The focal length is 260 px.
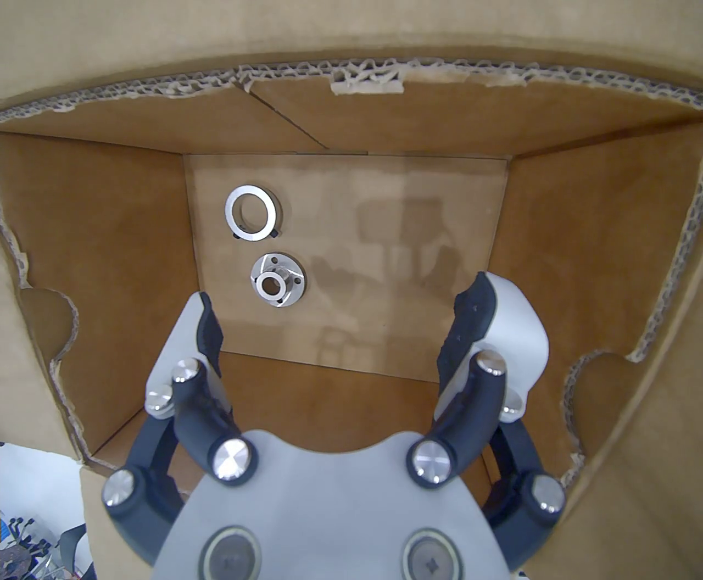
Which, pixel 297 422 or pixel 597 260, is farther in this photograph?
pixel 297 422

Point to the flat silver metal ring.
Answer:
(229, 213)

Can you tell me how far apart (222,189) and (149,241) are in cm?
7.8

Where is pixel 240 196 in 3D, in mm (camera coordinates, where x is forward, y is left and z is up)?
(234, 89, 74)

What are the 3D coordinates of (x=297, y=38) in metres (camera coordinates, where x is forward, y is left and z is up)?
(0.064, 0.011, 0.062)

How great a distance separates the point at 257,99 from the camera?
3.68 inches

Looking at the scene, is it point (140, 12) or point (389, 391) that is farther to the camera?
point (389, 391)

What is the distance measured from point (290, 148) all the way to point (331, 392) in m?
0.225

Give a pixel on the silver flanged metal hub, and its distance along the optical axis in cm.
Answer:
(291, 274), 25.5 cm

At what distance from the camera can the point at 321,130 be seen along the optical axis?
0.141 meters

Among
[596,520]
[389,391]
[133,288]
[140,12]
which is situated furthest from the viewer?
[389,391]

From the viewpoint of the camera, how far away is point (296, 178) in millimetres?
231

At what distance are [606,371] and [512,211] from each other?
0.428 feet

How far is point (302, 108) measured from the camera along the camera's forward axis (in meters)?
0.103

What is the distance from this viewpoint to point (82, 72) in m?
0.077

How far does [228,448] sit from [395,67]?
10.5 centimetres

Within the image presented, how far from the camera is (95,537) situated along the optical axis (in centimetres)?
17.4

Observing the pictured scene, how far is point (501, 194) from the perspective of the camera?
205 mm

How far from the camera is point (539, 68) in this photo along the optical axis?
0.063 metres
